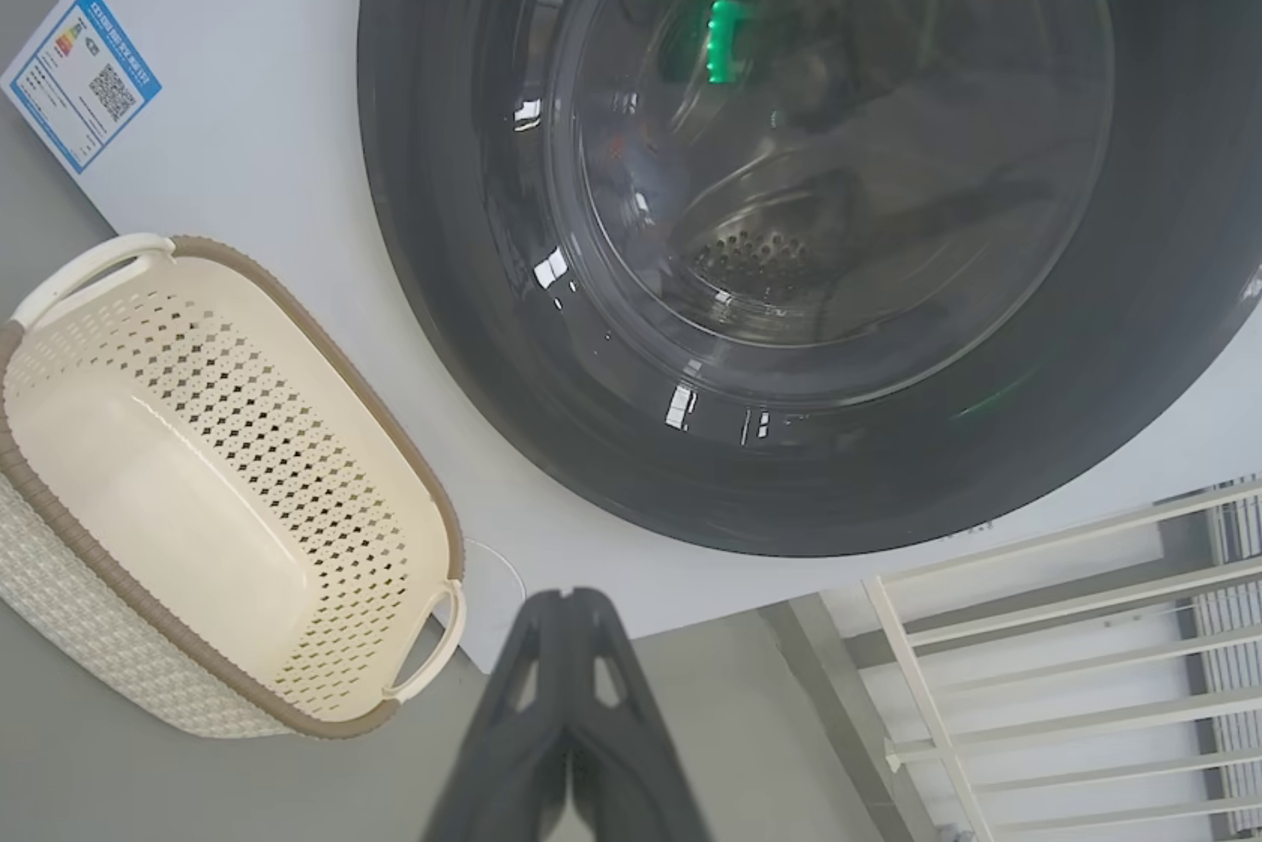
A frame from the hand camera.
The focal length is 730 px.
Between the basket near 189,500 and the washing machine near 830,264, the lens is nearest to the washing machine.
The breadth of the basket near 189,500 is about 273 millimetres.
